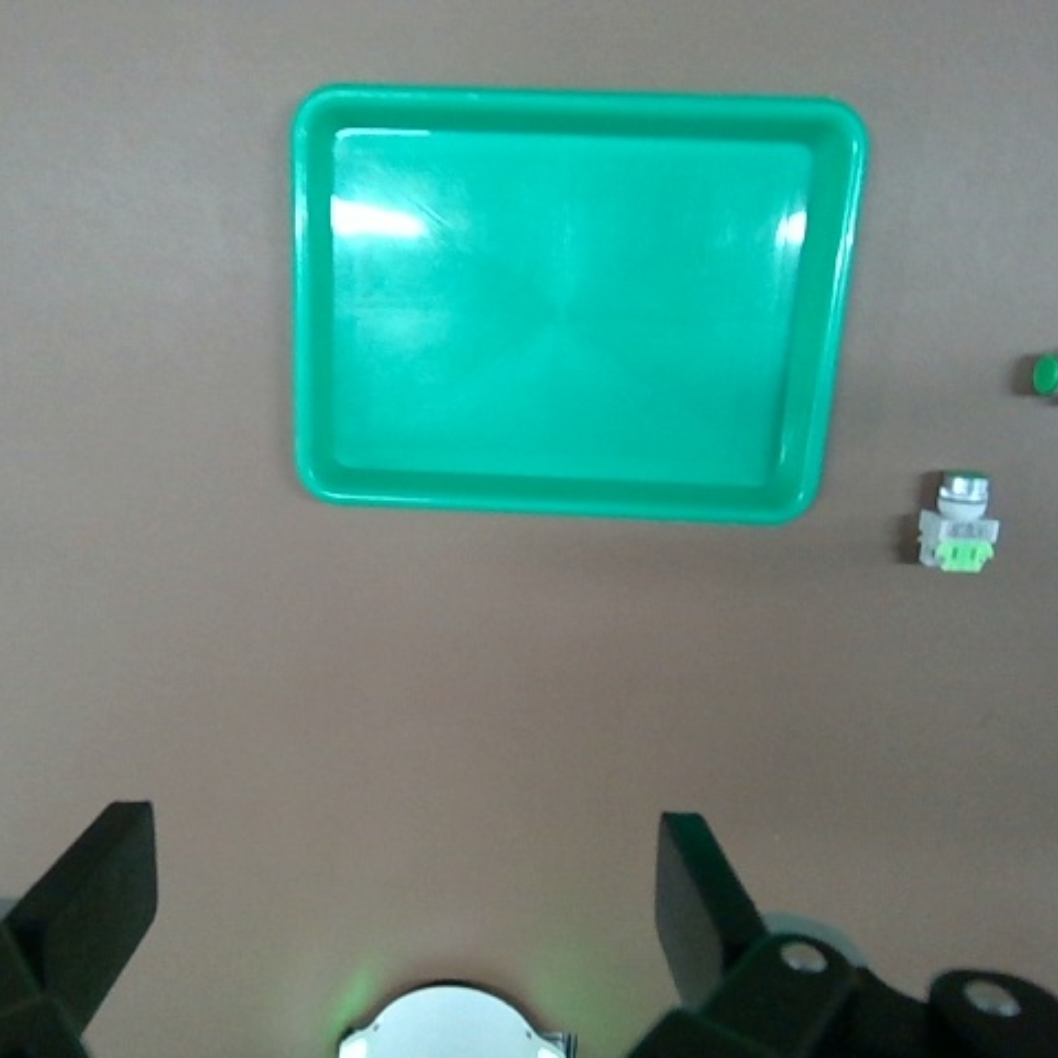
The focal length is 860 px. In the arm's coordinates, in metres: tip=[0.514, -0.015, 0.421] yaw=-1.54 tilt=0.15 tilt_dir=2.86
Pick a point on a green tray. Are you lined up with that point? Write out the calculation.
Green tray: pixel (578, 303)
Where the gripper would land: (473, 491)
Gap right in the image ≈ 0.068 m
Gap up in the image ≈ 0.119 m
Image right, in the arm's axes = (cos(yaw), sin(yaw)) = (cos(-1.54), sin(-1.54)) = (0.031, -1.000)
Image up, in the arm's axes = (-sin(yaw), cos(yaw)) = (1.000, 0.031)
Move = gap right × image right + gap up × image up = 0.068 × (0.031, -1.000) + 0.119 × (1.000, 0.031) = (0.121, -0.064) m
New position = tip + move = (0.514, -0.015) + (0.121, -0.064) = (0.635, -0.079) m
Distance to move = √(0.121² + (-0.064)²) = 0.137 m
Lined up (within 0.02 m)? 0.137 ≥ 0.02, so no
